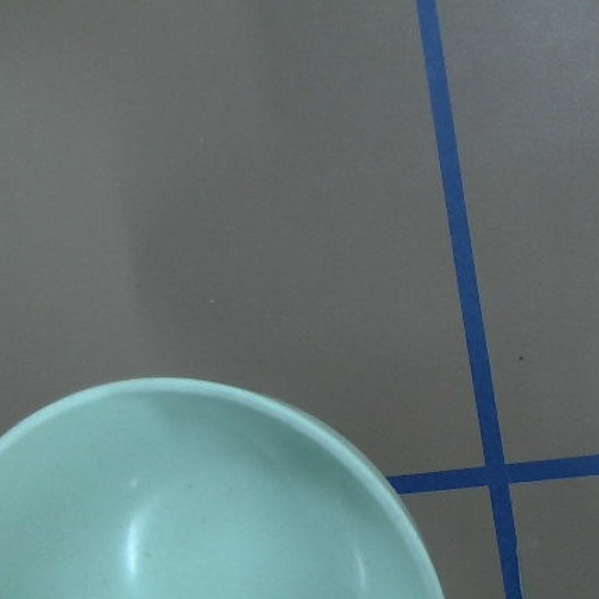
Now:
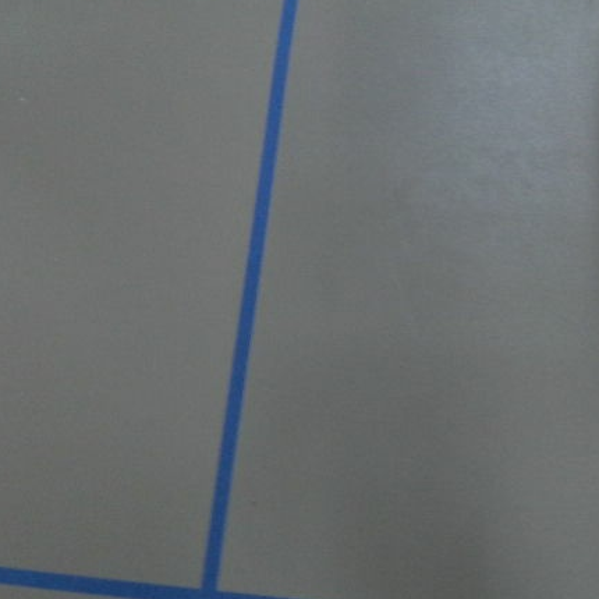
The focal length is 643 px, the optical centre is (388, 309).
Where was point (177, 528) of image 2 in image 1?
[439, 406]
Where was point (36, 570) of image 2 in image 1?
hidden
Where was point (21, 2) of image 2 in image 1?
out of view
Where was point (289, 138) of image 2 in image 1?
out of view
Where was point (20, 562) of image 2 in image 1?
hidden
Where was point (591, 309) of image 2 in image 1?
out of view
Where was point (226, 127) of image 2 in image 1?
out of view
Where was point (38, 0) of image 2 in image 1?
out of view
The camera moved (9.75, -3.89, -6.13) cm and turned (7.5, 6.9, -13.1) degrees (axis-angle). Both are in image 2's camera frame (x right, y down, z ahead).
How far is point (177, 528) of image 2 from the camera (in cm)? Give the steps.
In image 1: (439, 406)
Lens distortion: small
Corrected for the turn = (439, 406) rotated by (-7.5, -6.9, 13.1) degrees = (329, 494)
Disparity in x = 329 - 177 = 152 px
Pixels from centre = 329 - 388 = -59 px
Depth = (focal length * move right - pixels from centre * move ahead) / disparity = (643 * 9.75 - (-59) * (-6.13)) / 152 = (6269.25 - 361.67) / 152 = 5907.58 / 152 = 38.9 cm
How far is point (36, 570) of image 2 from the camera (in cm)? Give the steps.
In image 1: hidden, so can't triangulate
Depth by eye ~ 39.5 cm
